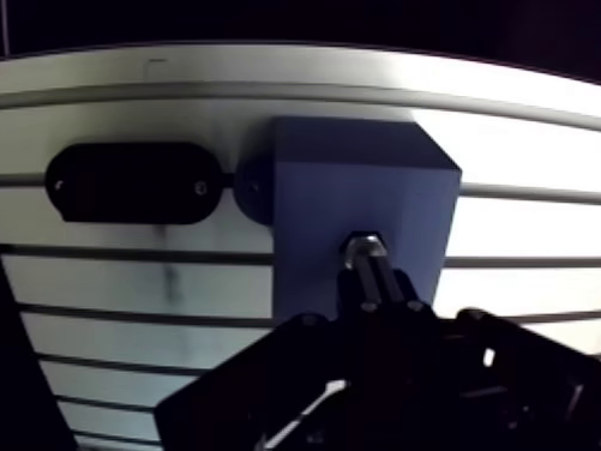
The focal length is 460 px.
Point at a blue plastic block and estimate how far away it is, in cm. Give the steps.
Pixel: (323, 192)
Opposite edges: (272, 219), (451, 221)
Apparent size = sqrt((451 - 272)^2 + (221 - 219)^2) = 179 px
Actual size: about 7.4 cm
Depth = focal length * actual size / apparent size = 460 * 7.4 / 179 = 19.0 cm
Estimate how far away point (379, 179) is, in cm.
17.5
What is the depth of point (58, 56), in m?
0.212
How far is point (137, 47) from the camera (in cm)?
21.3
